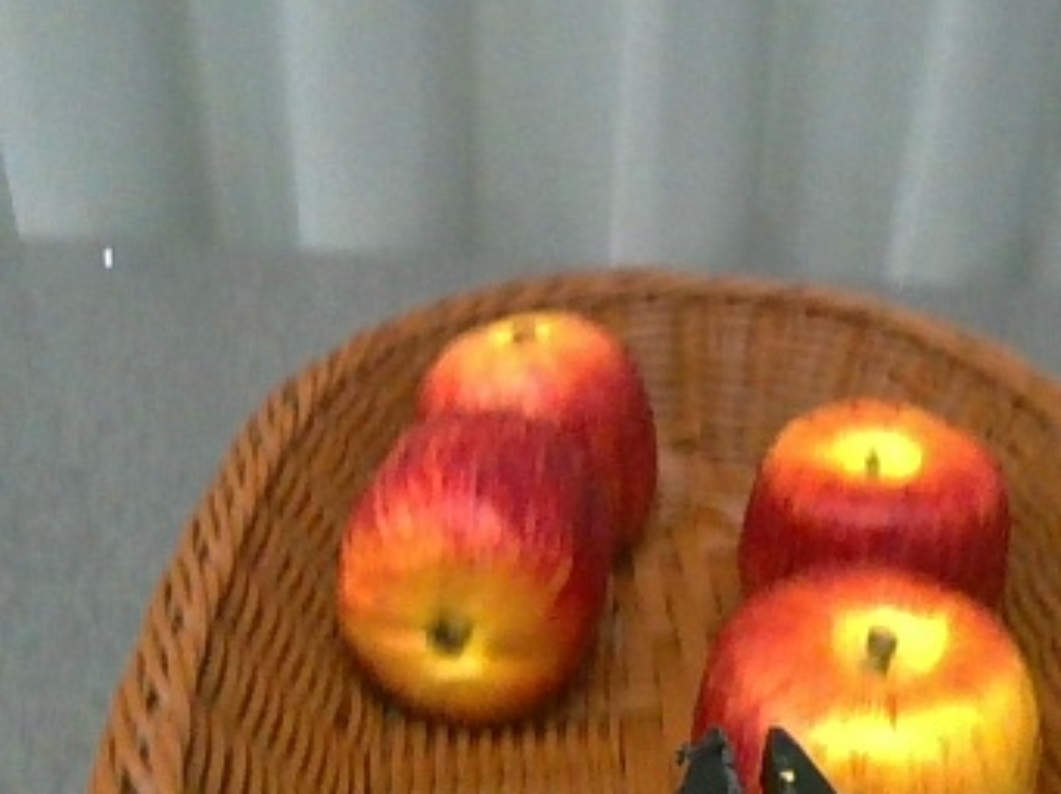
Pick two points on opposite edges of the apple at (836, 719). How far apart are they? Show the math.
Physical size ≈ 6.5 cm
Opposite edges: (704, 675), (1034, 787)
Size in pixels = √((1034 − 704)² + (787 − 675)²) = 348 px
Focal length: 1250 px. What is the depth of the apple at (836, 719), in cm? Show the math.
Distance from the camera = focal length × physical size / size in pixels = 1250 × 6.5 / 348 = 23.3 cm
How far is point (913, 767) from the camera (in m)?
0.218
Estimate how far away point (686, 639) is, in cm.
34.3
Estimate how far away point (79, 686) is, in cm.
33.1
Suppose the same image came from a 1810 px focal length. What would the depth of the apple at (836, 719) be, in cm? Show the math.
Distance from the camera = focal length × physical size / size in pixels = 1810 × 6.5 / 348 = 33.8 cm
